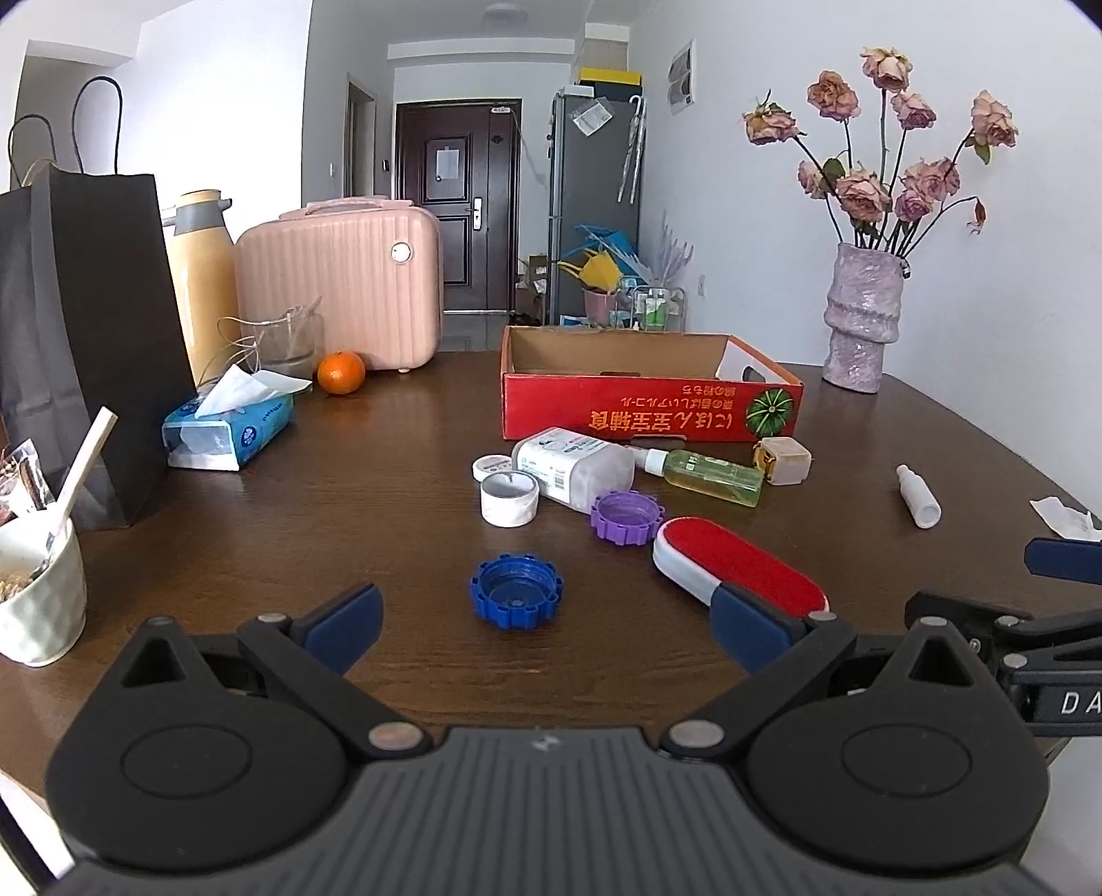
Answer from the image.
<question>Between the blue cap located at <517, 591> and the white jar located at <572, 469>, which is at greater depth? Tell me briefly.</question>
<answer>The white jar lies farther out.</answer>
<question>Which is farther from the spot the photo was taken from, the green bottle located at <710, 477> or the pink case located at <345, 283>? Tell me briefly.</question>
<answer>The pink case.</answer>
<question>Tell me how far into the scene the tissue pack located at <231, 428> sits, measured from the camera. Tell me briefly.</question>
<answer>Estimated at 16.9 in.</answer>
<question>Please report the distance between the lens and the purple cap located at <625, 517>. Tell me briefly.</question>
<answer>Looks like 15.1 in.</answer>
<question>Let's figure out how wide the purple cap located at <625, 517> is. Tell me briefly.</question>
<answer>I'd estimate 2.1 in.</answer>
